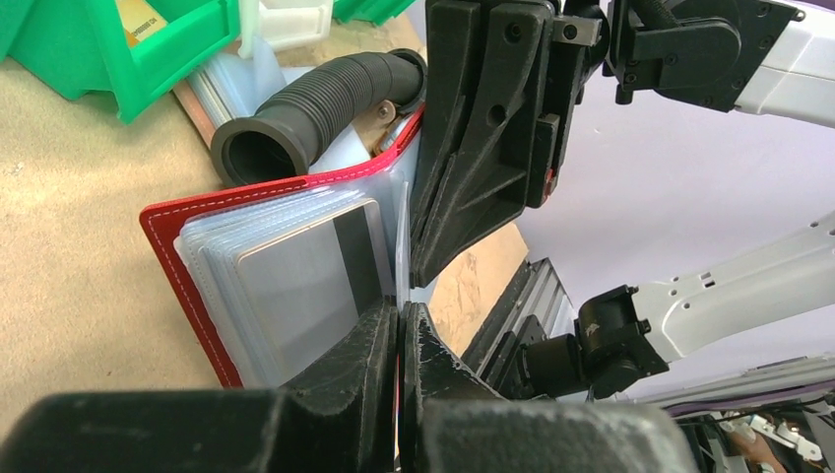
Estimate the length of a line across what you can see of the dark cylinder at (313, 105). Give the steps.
Real size ≈ 4.5 cm
Edge pixels: (298, 79), (333, 138)
Apparent size = √((333 - 298)² + (138 - 79)²) = 69 px
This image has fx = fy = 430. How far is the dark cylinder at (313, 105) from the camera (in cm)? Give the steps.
Depth = focal length · real size / apparent size = 430 · 4.5 / 69 = 28.0 cm
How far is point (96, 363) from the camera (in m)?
0.18
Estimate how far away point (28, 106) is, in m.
0.20
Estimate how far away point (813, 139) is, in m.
0.55
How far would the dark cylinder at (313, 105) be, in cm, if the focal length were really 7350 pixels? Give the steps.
Depth = focal length · real size / apparent size = 7350 · 4.5 / 69 = 479.3 cm
